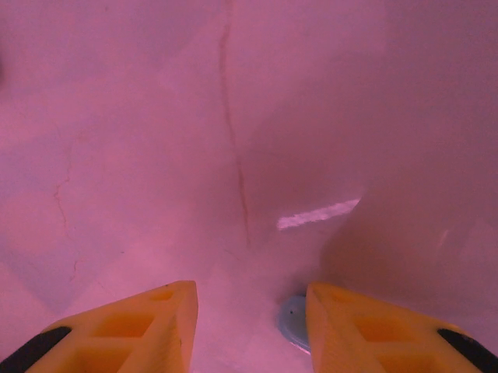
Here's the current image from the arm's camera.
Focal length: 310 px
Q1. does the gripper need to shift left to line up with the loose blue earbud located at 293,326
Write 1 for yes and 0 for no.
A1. 0

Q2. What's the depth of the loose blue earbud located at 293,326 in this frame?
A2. 0.10 meters

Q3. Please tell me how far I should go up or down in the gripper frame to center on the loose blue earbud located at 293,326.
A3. down by 0.01 meters

